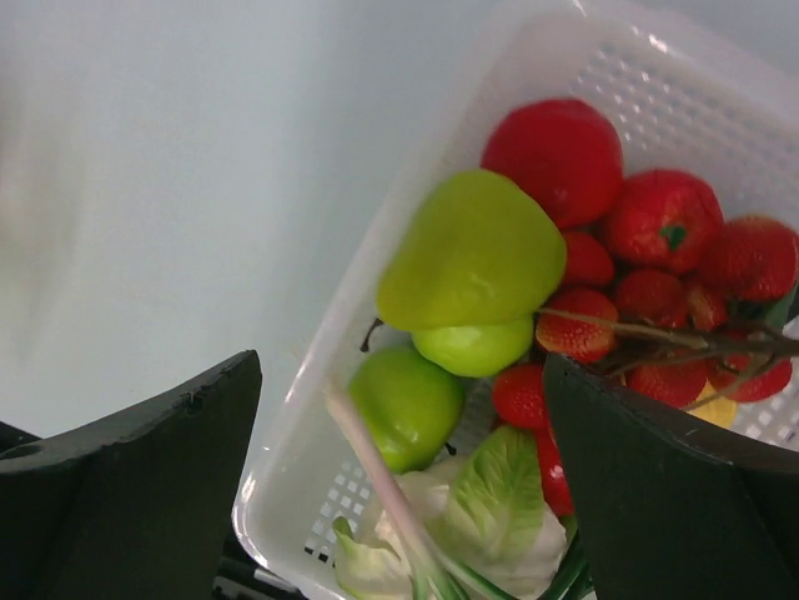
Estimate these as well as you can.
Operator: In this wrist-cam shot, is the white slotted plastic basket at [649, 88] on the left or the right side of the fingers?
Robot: right
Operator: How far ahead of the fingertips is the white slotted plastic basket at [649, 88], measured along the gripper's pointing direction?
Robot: approximately 14.0 cm
